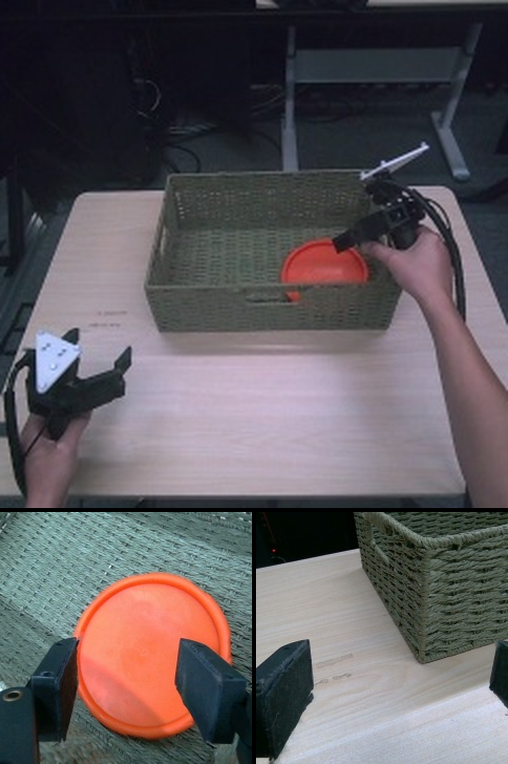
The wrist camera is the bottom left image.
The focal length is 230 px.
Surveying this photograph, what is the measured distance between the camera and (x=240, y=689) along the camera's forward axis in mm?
74

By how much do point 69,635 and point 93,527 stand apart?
0.468ft

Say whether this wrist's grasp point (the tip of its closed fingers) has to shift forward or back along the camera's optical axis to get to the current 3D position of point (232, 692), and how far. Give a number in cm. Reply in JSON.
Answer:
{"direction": "back", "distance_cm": 3.9}

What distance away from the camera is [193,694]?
91 millimetres

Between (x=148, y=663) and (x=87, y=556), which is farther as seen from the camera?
(x=87, y=556)

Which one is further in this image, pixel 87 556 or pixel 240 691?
pixel 87 556

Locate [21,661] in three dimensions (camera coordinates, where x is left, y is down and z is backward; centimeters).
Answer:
(12.4, 2.8, -26.1)

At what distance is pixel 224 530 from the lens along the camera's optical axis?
0.247m

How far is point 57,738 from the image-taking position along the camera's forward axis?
0.074 metres

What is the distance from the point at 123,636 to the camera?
223mm

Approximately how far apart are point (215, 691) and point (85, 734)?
16.7 cm

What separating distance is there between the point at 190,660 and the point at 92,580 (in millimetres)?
200

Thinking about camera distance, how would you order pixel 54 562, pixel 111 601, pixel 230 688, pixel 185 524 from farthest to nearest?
1. pixel 54 562
2. pixel 185 524
3. pixel 111 601
4. pixel 230 688

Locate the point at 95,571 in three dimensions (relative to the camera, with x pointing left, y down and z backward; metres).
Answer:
(0.037, -0.080, -0.270)

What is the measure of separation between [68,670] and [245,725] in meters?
0.059

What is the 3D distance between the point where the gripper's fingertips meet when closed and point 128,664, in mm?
105

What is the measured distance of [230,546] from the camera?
0.788 ft

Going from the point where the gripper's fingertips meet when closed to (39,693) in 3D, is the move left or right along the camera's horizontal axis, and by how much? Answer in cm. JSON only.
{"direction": "left", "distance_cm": 2.5}

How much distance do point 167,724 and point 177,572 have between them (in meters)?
0.153

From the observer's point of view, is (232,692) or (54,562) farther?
(54,562)

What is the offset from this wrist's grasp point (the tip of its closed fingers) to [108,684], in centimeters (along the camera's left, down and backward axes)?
(1.5, 3.8, -10.2)

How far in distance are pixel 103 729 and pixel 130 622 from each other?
0.108 m

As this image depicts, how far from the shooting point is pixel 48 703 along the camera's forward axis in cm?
7.1

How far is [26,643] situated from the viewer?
0.871 feet

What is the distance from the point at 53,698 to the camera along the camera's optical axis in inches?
2.77

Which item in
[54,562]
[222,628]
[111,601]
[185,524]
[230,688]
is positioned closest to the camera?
[230,688]

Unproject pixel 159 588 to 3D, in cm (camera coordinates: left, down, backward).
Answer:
(-3.1, -4.8, -22.5)
